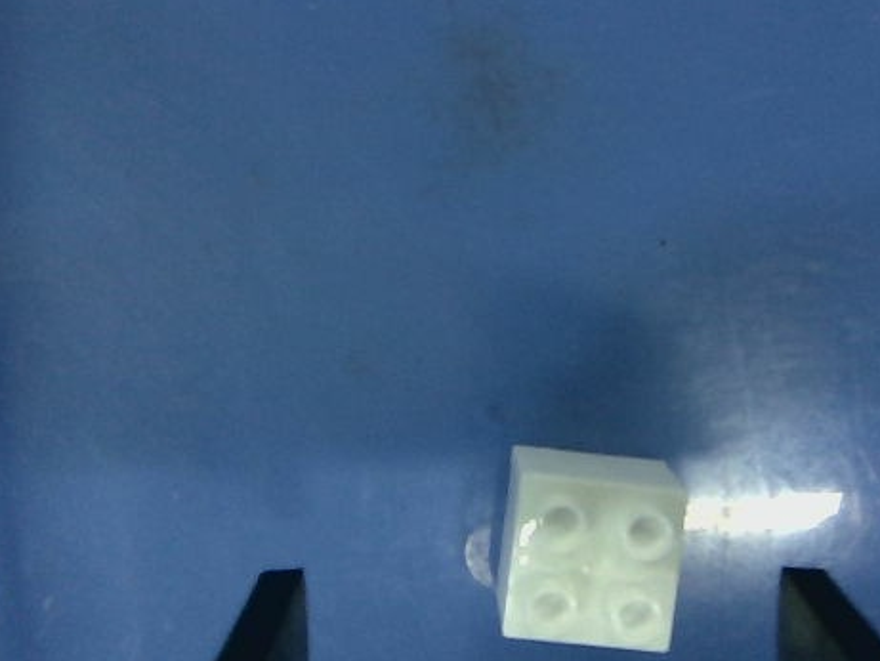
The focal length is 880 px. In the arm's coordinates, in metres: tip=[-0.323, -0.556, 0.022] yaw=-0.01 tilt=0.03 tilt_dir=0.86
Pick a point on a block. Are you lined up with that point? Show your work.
Block: pixel (590, 547)
Where the gripper would land: (544, 578)
Gap right in the image ≈ 0.009 m
Gap up in the image ≈ 0.006 m
Image right, in the arm's axes = (cos(yaw), sin(yaw)) = (cos(-0.01), sin(-0.01)) = (1.000, -0.010)
Image up, in the arm's axes = (-sin(yaw), cos(yaw)) = (0.010, 1.000)
Move = gap right × image right + gap up × image up = 0.009 × (1.000, -0.010) + 0.006 × (0.010, 1.000) = (0.009, 0.006) m
Goal = tip + move = (-0.323, -0.556) + (0.009, 0.006) = (-0.314, -0.550) m
Distance to move = √(0.009² + 0.006²) = 0.011 m
Lined up (within 0.02 m)? 0.011 < 0.02, so yes
